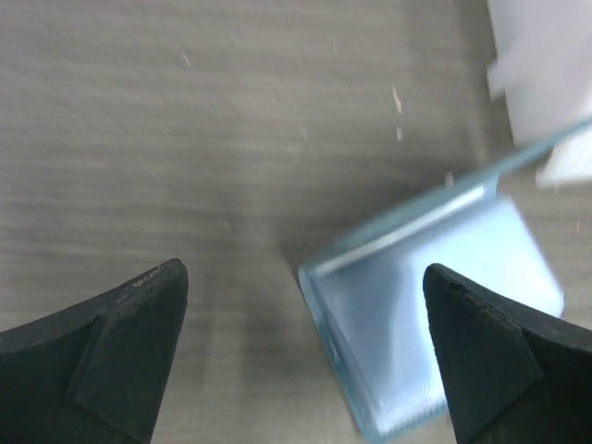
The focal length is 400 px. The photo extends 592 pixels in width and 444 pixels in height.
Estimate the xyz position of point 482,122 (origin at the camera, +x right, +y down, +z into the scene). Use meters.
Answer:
(0.095, -0.051, 0.200)

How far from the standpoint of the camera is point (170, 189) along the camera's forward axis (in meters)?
0.179

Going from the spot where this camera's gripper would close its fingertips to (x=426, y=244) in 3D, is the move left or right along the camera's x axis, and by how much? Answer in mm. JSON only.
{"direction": "right", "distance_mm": 52}

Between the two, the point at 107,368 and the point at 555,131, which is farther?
the point at 555,131

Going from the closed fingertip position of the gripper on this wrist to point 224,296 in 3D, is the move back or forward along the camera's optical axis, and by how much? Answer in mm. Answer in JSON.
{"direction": "forward", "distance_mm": 26}

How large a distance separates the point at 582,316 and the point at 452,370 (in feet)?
0.391

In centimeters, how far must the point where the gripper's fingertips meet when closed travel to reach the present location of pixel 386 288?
3.7

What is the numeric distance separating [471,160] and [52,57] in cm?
20.2

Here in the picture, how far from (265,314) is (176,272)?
0.051m

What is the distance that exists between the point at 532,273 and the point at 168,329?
14.9cm

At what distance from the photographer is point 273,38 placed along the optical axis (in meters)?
0.195

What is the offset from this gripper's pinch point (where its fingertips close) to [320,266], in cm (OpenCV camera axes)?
(0.7, 0.0, 1.9)

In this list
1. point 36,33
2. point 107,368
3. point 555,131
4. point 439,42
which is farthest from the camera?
point 439,42

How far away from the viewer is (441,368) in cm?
12.9

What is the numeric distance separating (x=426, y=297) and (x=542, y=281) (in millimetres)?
63

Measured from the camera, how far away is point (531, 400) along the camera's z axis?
0.076 meters

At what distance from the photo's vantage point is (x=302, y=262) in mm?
180

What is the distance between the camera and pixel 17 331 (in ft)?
0.292

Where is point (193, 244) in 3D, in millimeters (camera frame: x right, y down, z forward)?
(-45, 10, 177)

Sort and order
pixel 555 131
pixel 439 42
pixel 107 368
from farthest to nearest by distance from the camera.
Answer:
pixel 439 42 → pixel 555 131 → pixel 107 368

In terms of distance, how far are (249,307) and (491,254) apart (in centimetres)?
10.7

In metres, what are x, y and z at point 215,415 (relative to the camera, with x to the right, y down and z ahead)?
(-0.034, 0.081, 0.168)

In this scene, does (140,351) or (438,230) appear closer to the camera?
(140,351)

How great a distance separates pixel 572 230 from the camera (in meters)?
0.196

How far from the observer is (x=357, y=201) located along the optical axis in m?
0.187

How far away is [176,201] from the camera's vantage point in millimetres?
179

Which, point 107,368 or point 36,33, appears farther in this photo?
point 36,33
